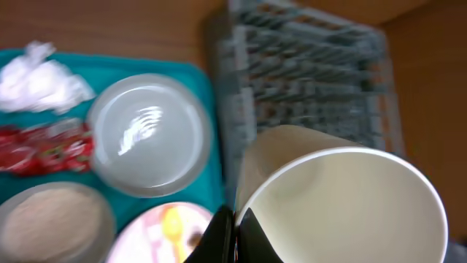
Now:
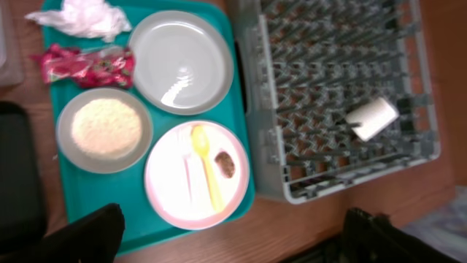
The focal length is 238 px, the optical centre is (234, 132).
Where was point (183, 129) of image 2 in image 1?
[152, 214]
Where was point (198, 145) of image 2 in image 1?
[169, 230]
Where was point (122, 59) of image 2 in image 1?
[79, 144]
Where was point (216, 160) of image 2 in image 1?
[189, 243]
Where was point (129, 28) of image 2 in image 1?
[91, 96]
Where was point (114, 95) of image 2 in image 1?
[64, 186]
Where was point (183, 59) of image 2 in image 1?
[155, 129]
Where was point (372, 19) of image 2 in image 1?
[346, 77]
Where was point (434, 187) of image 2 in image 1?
hidden
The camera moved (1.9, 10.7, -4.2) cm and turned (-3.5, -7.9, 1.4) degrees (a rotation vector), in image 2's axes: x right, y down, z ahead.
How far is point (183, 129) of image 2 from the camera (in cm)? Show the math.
Same point in image 1: (152, 214)
Lens distortion: small
Without the rotation = (152, 214) rotated by (3.5, 7.9, -1.4) degrees = (190, 197)
Parallax in y = 197 - 129 = 68 px
Pixels from centre = 197 - 132 = 65 px
Depth = (focal length * move down - pixels from centre * move ahead) / parallax = (238 * 10.7 - 65 * (-4.2)) / 68 = (2546.6 - (-273)) / 68 = 2819.6 / 68 = 41.5 cm
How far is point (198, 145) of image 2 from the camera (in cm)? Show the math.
Same point in image 1: (169, 230)
Lens distortion: small
Without the rotation = (169, 230) rotated by (3.5, 7.9, -1.4) degrees = (206, 212)
Parallax in y = 212 - 145 = 67 px
Pixels from centre = 212 - 132 = 80 px
Depth = (focal length * move down - pixels from centre * move ahead) / parallax = (238 * 10.7 - 80 * (-4.2)) / 67 = (2546.6 - (-336)) / 67 = 2882.6 / 67 = 43.0 cm
